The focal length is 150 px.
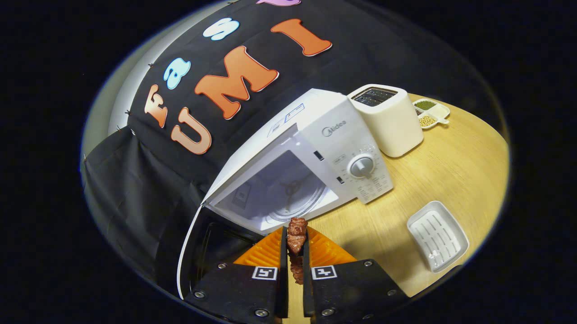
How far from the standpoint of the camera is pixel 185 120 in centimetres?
63.2

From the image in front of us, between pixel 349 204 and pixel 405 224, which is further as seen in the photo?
pixel 349 204

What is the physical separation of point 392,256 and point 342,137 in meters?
0.253

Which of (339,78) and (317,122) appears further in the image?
(339,78)

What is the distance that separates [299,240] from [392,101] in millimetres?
311

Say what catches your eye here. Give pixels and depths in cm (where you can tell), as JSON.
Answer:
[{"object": "round knob", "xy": [361, 166], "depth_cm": 20.4}, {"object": "wooden table", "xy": [451, 170]}, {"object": "glass turntable", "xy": [295, 191]}, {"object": "white ribbed tray", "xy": [437, 235]}, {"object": "white microwave", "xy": [331, 135], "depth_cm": 17.6}, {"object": "small divided dish", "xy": [432, 112]}]

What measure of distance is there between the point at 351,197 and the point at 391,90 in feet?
1.050

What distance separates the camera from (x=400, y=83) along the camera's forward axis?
464 millimetres

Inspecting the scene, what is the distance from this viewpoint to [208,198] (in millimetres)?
306

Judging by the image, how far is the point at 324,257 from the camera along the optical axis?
0.261ft

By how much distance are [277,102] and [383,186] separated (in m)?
0.567

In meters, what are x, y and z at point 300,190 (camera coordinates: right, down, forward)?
(0.024, 0.077, 0.432)

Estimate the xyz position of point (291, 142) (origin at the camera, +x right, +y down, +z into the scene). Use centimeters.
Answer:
(-0.2, -4.3, 21.5)

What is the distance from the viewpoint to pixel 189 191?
0.888 meters

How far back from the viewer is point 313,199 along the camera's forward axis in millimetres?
369

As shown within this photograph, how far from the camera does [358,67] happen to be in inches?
17.90

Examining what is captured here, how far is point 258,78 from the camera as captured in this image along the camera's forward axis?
1.670 feet

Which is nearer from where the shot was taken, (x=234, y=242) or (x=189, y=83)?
(x=234, y=242)
